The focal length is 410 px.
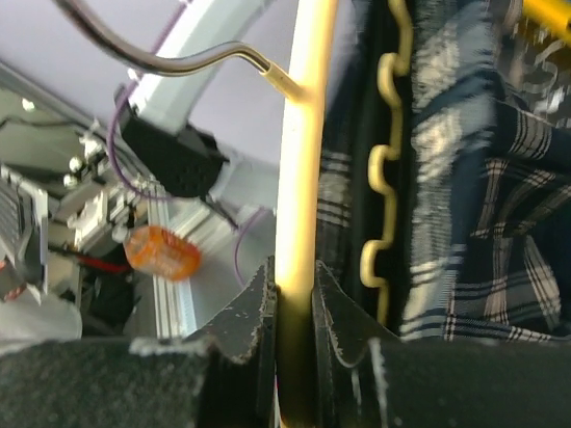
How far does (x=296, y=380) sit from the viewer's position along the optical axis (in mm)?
110

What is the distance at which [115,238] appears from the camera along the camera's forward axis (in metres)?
0.906

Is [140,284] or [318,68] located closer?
[318,68]

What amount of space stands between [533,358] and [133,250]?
941 millimetres

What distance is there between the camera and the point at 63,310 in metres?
1.374

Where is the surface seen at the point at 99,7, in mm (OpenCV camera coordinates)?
(-289, -321, 639)

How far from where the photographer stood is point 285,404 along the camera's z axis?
11.0 centimetres

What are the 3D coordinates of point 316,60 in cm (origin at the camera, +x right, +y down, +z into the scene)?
(0.9, -4.4, 11.5)

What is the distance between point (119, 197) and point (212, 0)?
46.26 inches

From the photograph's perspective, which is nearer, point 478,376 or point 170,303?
point 478,376

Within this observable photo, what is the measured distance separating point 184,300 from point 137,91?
2.103 feet

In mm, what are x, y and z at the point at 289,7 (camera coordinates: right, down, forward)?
(8, -367, 720)

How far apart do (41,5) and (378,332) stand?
2.429 feet

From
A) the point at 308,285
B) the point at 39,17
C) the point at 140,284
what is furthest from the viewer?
the point at 140,284

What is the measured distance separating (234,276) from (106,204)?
30.36 inches

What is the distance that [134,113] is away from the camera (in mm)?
423

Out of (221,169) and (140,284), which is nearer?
(221,169)

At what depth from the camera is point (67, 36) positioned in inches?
25.80

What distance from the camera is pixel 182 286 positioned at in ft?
3.266

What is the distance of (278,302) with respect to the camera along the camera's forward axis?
0.107m

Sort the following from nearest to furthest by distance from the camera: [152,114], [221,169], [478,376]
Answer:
1. [478,376]
2. [152,114]
3. [221,169]

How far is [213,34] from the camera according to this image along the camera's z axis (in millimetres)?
404

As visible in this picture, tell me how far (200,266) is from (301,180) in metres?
0.907
